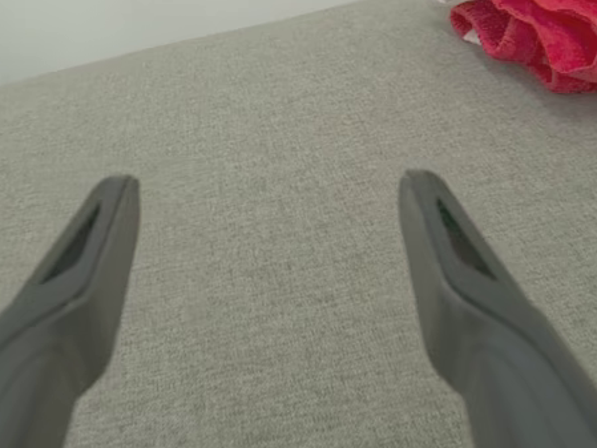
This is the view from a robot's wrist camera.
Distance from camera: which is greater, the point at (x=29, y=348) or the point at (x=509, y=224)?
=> The point at (x=509, y=224).
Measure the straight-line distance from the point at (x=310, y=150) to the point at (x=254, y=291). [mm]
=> Around 86 millimetres.
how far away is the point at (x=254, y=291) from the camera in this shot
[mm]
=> Around 237 millimetres.
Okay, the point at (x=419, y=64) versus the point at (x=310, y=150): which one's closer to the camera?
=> The point at (x=310, y=150).
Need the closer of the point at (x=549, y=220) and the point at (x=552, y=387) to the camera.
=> The point at (x=552, y=387).
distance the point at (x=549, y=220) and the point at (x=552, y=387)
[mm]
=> Around 186 millimetres.
